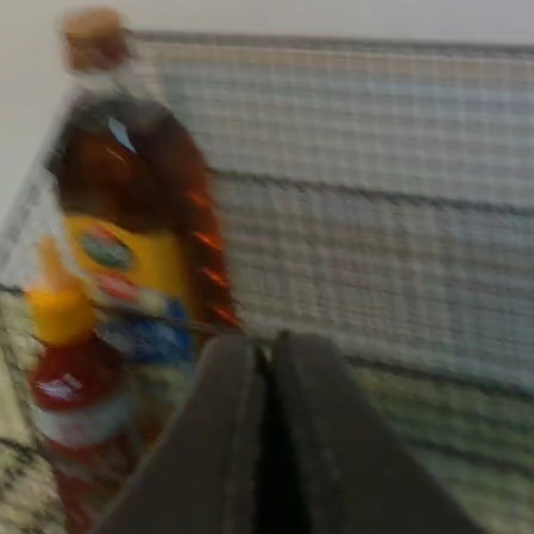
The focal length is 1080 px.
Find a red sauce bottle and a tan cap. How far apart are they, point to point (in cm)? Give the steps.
Red sauce bottle: pixel (81, 395), depth ≈ 54.6 cm
Tan cap: pixel (96, 36), depth ≈ 50.5 cm
Difference across the image ≈ 17.9 cm
Depth difference = 54.6 - 50.5 = 4.1 cm
Total distance = √(difference across the image² + depth difference²) = √(17.9² + 4.1²) = 18.4 cm
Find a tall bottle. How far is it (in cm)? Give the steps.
Position in the image: (129, 161)
Opposite edges: (69, 237), (212, 199)
Size in pixels = √((212 - 69)² + (237 - 199)²) = 148 px
Physical size ≈ 7.6 cm
Depth = focal length · physical size / size in pixels = 1080 · 7.6 / 148 = 55.5 cm
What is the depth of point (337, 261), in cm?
72.5
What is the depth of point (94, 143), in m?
0.528
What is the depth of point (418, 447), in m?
0.666
